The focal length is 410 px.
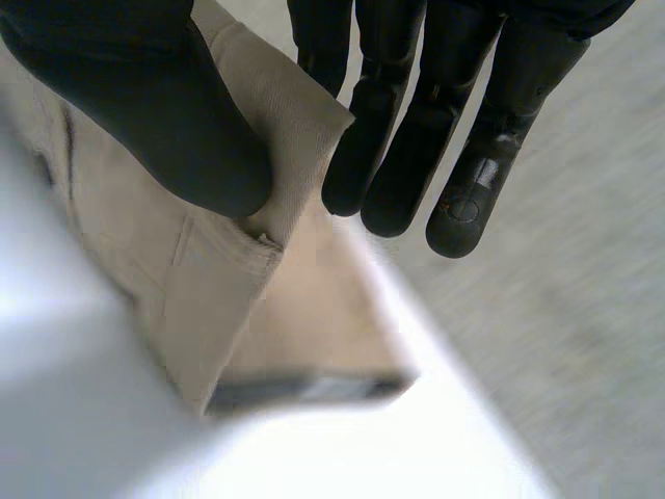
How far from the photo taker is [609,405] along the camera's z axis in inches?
19.99

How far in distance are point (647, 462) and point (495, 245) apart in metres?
0.314

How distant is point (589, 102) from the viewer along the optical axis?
50.3 cm

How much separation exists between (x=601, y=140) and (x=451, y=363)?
13.54 inches

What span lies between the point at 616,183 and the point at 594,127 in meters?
0.074

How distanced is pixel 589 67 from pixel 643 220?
19.9 cm

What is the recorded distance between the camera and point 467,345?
22.88 inches

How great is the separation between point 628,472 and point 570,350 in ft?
0.518

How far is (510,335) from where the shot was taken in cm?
55.5

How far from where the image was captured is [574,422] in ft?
1.727

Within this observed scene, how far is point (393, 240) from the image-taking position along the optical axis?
0.620m

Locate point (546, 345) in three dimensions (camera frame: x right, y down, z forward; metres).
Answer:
(0.287, 0.131, 0.537)

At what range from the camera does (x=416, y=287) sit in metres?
0.609

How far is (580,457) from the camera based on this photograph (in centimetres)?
52.5

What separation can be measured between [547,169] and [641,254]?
148 millimetres

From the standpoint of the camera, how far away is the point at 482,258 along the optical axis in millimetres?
567

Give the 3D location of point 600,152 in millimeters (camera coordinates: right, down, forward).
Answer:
(335, -116, 501)

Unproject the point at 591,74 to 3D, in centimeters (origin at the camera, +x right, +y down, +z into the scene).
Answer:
(32.5, -21.2, 50.1)
